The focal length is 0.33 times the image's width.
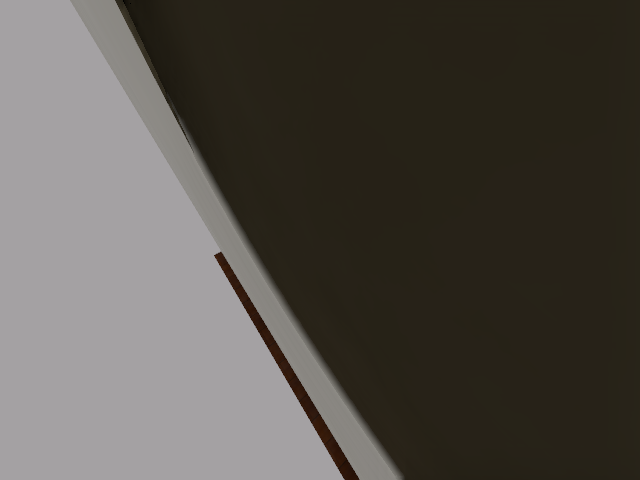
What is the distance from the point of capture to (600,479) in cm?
12.1

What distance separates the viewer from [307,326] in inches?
28.05

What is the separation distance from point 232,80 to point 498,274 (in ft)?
1.00

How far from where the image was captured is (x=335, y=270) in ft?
0.93

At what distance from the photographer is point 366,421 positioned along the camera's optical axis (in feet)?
2.26

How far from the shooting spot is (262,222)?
495mm

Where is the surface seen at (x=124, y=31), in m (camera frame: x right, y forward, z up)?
(-0.013, 0.015, 0.013)

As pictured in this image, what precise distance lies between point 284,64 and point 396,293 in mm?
198

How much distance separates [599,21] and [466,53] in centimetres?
3.2

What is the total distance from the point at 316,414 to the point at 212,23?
4.247ft

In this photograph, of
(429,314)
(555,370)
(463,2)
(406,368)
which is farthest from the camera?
(406,368)

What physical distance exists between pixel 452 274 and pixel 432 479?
492mm

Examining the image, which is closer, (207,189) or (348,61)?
(207,189)

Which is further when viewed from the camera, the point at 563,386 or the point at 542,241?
the point at 563,386

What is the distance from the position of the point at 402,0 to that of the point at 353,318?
1.006ft

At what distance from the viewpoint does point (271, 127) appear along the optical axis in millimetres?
233

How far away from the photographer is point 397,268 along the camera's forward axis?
0.18 meters

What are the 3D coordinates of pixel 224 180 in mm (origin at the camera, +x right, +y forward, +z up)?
(-263, 629, 164)

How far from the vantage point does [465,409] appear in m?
0.20

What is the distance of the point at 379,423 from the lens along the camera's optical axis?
0.54 metres

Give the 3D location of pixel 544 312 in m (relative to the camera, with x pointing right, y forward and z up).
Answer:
(0.100, 0.102, -0.032)

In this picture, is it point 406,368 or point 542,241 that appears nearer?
point 542,241

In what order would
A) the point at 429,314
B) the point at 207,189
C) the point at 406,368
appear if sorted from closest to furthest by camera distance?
the point at 207,189 < the point at 429,314 < the point at 406,368
